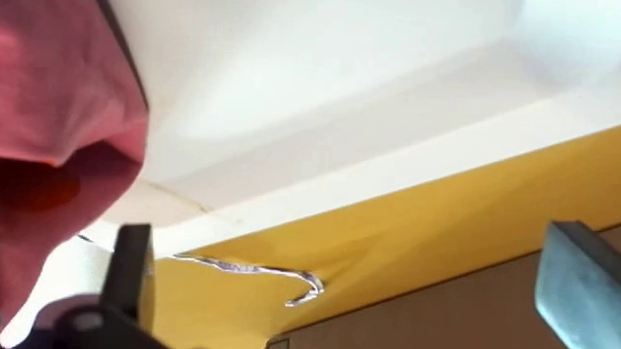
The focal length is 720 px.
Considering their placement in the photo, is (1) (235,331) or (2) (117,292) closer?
(2) (117,292)

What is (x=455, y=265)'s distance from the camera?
593 mm

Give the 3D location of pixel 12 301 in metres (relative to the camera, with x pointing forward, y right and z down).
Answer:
(0.218, -0.095, 0.041)

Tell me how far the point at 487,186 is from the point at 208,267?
275 mm

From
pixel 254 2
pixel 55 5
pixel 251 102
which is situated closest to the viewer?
pixel 55 5

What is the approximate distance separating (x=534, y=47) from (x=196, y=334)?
658 millimetres

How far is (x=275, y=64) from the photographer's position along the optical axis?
0.222 metres

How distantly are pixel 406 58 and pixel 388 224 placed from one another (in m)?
0.354

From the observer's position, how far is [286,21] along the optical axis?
0.208 meters

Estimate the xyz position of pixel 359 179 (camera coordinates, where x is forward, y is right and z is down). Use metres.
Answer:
(0.250, 0.016, 0.002)

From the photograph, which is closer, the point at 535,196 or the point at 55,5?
the point at 55,5

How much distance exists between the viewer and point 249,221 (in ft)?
0.927

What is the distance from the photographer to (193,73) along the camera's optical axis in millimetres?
230

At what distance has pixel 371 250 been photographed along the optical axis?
59.2cm

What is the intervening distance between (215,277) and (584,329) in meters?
0.542

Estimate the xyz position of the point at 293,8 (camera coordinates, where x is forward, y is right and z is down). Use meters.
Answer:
(0.204, -0.005, -0.047)

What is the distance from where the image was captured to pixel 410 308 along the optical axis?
0.633m

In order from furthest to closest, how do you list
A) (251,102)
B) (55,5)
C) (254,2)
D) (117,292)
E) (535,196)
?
1. (535,196)
2. (251,102)
3. (254,2)
4. (55,5)
5. (117,292)

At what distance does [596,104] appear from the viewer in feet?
0.680

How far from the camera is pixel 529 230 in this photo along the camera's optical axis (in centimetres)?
53.9

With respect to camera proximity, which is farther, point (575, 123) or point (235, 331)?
point (235, 331)

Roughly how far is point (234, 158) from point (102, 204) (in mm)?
50

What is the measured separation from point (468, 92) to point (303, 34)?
2.01 inches
